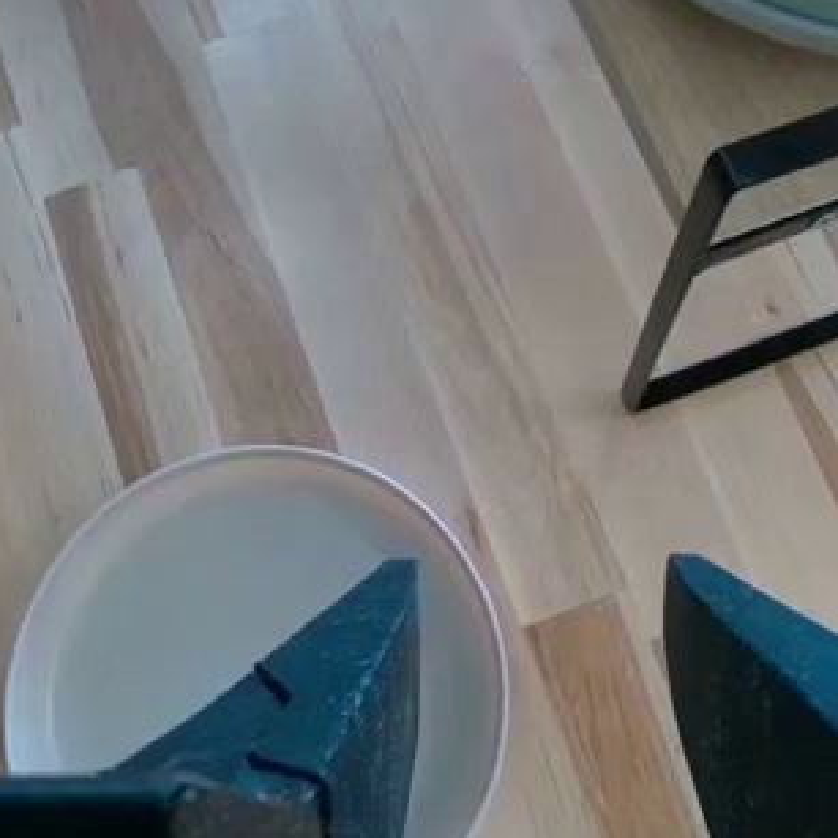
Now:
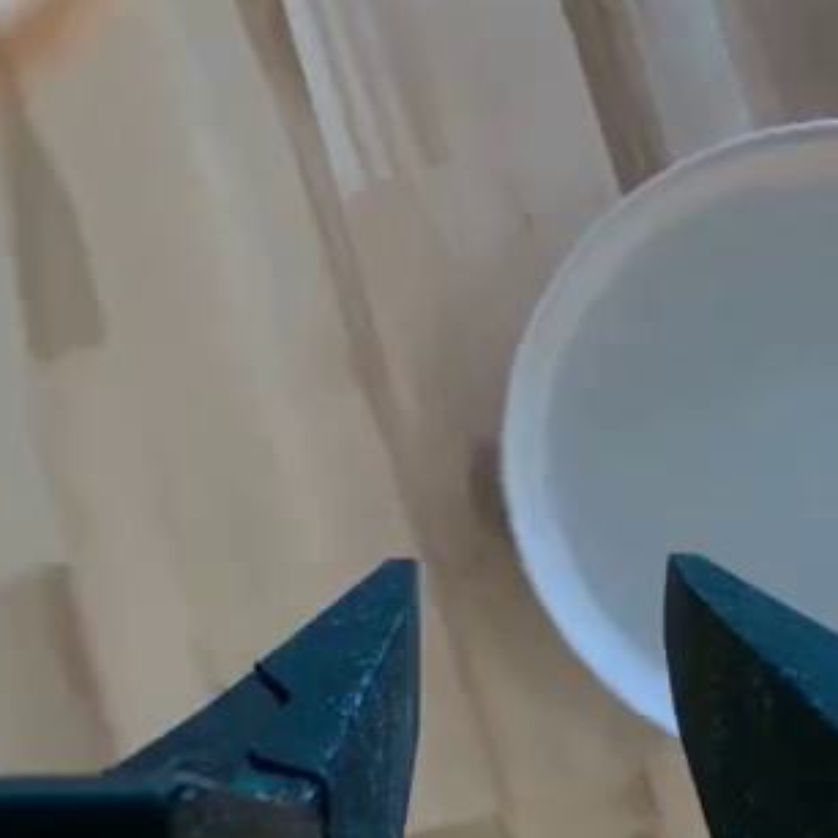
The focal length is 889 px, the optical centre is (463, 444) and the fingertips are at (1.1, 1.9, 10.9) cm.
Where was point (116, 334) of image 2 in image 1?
out of view
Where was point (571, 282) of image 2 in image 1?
[75, 566]
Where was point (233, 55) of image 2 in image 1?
out of view
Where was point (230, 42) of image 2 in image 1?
out of view
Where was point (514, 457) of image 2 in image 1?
[18, 715]
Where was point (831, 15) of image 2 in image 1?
[280, 370]
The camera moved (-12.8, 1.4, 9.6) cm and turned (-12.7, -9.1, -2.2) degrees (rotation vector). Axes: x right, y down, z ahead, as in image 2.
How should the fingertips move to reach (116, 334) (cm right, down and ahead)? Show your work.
Same point in image 1: out of view, so can't triangulate
Depth by eye ≈ 31.1 cm
Right of the camera = (x − centre x) × depth / focal length = (116 − 463) × 31.1 / 889 = -12.1 cm
Down from the camera = (y − centre y) × depth / focal length = (334 − 444) × 31.1 / 889 = -3.8 cm
Offset = (right, down, depth) − fingertips = (-12.1, -3.8, 31.1) − (1.1, 1.9, 10.9) = (-13.2, -5.7, 20.2) cm
Would the fingertips close on that exact spot? no
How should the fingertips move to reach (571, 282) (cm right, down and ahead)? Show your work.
Same point in image 1: (75, 566)
Lens distortion: small
Corrected for the turn = (75, 566) rotated by (12.7, 9.1, 2.2) degrees = (235, 355)
Shift in x = 235 − 571 = -336 px
Pixels from centre = 235 − 463 = -228 px
Depth = (focal length × move right − pixels from centre × move ahead) / shift = (889 × (-12.8) − (-228) × 9.6) / (-336) = (-11379.2 − (-2188.8)) / (-336) = -9190.4 / (-336) = 27.4 cm
Right of the camera = (x − centre x) × depth / focal length = (571 − 463) × 27.4 / 889 = 3.3 cm
Down from the camera = (y − centre y) × depth / focal length = (282 − 444) × 27.4 / 889 = -5.0 cm
Offset = (right, down, depth) − fingertips = (3.3, -5.0, 27.4) − (1.1, 1.9, 10.9) = (2.2, -6.9, 16.5) cm
Would the fingertips close on that exact spot? no
